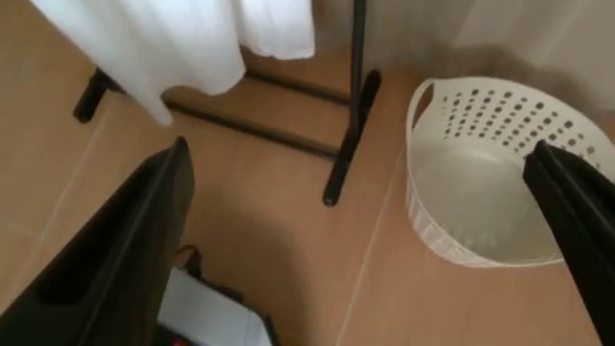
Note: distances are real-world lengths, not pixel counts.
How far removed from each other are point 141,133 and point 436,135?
0.783 meters

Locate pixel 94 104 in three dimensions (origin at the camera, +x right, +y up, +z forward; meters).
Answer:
(-0.580, 0.187, 1.276)

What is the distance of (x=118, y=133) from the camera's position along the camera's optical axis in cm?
125.9

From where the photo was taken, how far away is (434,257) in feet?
3.717

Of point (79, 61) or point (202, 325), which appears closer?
point (202, 325)

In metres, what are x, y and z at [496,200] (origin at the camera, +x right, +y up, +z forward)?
(0.482, -0.069, 1.143)

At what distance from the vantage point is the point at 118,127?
49.79 inches

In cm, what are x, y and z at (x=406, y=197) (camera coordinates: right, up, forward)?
(25.8, -6.2, 117.3)

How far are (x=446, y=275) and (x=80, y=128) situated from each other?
1043mm

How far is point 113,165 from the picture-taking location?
4.047 feet

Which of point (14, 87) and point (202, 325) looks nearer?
point (202, 325)

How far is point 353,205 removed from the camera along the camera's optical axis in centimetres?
117.8

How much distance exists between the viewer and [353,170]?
1.204 m

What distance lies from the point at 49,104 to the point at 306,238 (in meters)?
0.807

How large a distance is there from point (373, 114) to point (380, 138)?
0.235 feet

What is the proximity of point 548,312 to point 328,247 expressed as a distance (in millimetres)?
565

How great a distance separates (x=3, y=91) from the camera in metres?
1.308

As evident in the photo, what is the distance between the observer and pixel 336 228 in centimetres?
116.4

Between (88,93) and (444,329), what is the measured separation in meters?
1.122

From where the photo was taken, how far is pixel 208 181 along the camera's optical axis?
1212mm
